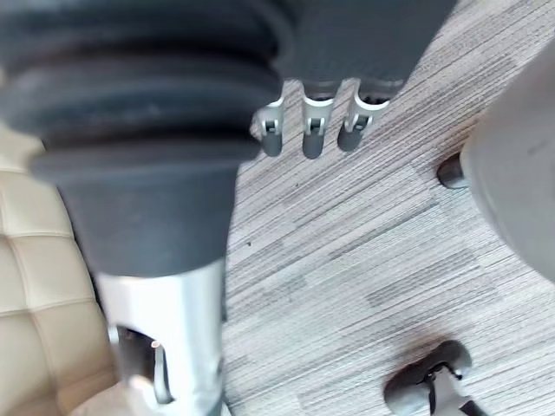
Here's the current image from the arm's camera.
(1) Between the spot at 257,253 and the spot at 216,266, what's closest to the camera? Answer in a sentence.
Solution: The nearer one is the spot at 216,266.
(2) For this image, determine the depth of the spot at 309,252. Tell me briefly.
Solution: Around 0.569 metres.
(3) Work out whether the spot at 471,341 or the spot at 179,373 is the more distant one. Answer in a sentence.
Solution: The spot at 471,341 is the farther one.
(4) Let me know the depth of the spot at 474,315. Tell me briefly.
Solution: Somewhere near 0.477 metres.
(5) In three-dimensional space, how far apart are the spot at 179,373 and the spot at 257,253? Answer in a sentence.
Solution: They're about 0.513 metres apart.
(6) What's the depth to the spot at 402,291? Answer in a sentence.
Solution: The spot at 402,291 sits about 0.516 metres away.
